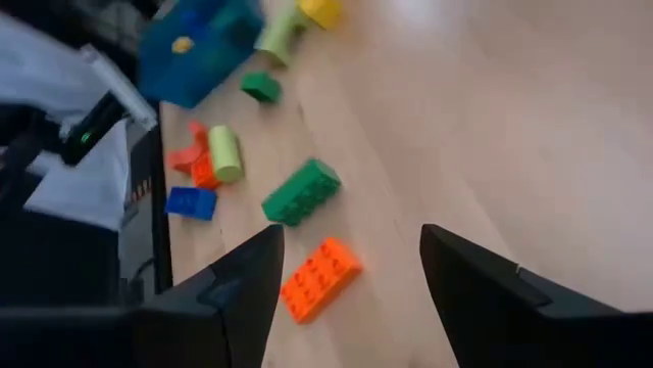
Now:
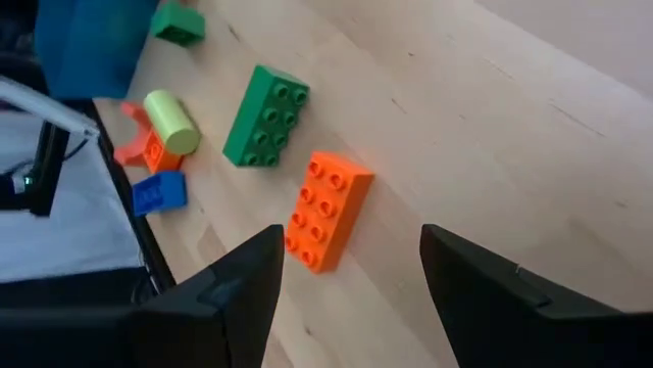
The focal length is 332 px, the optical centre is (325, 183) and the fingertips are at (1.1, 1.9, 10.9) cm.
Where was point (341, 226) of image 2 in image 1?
[327, 296]
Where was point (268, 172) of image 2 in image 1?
[288, 229]
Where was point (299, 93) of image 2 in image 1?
[332, 186]
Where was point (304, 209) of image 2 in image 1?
[306, 273]
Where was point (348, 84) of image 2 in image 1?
[370, 197]
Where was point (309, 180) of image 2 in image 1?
[317, 255]
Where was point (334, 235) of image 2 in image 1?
[319, 301]
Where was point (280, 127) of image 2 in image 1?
[310, 203]
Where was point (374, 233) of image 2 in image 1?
[347, 309]
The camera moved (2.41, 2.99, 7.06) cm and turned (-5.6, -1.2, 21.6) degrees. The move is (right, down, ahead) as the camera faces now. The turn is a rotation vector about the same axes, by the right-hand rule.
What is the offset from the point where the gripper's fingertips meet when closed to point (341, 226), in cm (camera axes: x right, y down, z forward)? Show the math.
In image 1: (327, 296)
Lens distortion: small
Without the rotation = (327, 296) rotated by (5.6, 1.2, -21.6) degrees = (368, 252)
Parallax in x = 368 − 341 = 27 px
Pixels from centre = 368 − 325 = 43 px
Depth = (focal length × move right − pixels from centre × move ahead) / parallax = (332 × 2.41 − 43 × 7.06) / 27 = (800.12 − 303.58) / 27 = 496.54 / 27 = 18.4 cm
Right of the camera = (x − centre x) × depth / focal length = (341 − 325) × 18.4 / 332 = 0.9 cm
Down from the camera = (y − centre y) × depth / focal length = (226 − 183) × 18.4 / 332 = 2.4 cm
Offset = (right, down, depth) − fingertips = (0.9, 2.4, 18.4) − (1.1, 1.9, 10.9) = (-0.2, 0.5, 7.5) cm
Between the fingers? no
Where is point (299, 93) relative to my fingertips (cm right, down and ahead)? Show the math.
In image 1: (332, 186)
Lens distortion: small
Without the rotation = (332, 186) rotated by (5.6, 1.2, -21.6) degrees = (333, 150)
Parallax in y = 150 − 93 = 57 px
Pixels from centre = 150 − 183 = -33 px
Depth = (focal length × move down − pixels from centre × move ahead) / parallax = (332 × 2.99 − (-33) × 7.06) / 57 = (992.68 − (-232.98)) / 57 = 1225.66 / 57 = 21.5 cm
Right of the camera = (x − centre x) × depth / focal length = (299 − 325) × 21.5 / 332 = -1.7 cm
Down from the camera = (y − centre y) × depth / focal length = (93 − 183) × 21.5 / 332 = -5.8 cm
Offset = (right, down, depth) − fingertips = (-1.7, -5.8, 21.5) − (1.1, 1.9, 10.9) = (-2.8, -7.7, 10.6) cm
Between the fingers? no
